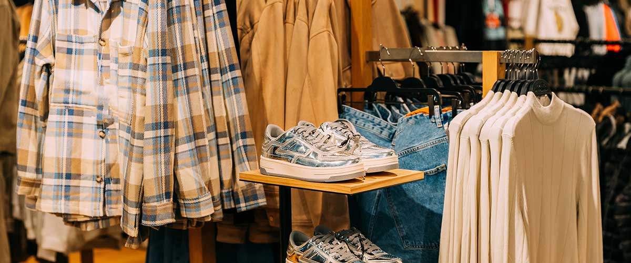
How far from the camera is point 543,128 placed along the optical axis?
180cm

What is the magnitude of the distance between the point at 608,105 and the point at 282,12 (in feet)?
5.94

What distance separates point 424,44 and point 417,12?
243mm

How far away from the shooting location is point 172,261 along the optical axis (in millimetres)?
2346

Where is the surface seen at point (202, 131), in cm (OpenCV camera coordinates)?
(-34, 0, 193)

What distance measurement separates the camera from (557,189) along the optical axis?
1.87 meters

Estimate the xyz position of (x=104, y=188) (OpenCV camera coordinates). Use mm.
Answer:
(-650, 174, 1948)

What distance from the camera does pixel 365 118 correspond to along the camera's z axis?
219 cm

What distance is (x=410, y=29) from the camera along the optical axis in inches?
142

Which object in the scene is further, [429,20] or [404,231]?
[429,20]

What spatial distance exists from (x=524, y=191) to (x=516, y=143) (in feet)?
0.44

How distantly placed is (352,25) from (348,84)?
0.73 feet

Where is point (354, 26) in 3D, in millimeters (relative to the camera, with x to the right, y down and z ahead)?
(145, -392, 2361)

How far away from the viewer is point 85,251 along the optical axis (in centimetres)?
303

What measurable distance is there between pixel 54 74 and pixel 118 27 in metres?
0.25

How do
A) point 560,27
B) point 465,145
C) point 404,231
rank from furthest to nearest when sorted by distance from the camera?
point 560,27, point 404,231, point 465,145

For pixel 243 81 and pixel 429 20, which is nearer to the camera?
pixel 243 81

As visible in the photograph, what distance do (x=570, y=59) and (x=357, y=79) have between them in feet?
4.76

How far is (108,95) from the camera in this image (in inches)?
76.0

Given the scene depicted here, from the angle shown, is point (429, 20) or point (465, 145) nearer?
point (465, 145)

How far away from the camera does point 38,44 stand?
200 centimetres

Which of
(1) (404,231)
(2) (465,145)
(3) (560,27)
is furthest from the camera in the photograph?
(3) (560,27)

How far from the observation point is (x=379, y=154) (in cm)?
170
